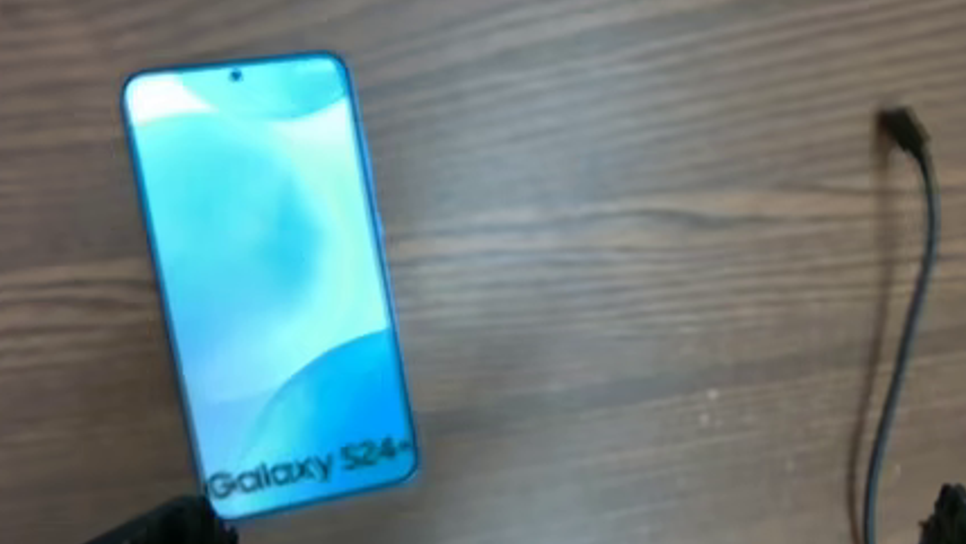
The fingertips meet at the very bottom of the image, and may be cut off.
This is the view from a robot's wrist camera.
### How far apart are the jaw tips and the phone at (x=247, y=136)?
21.6 cm.

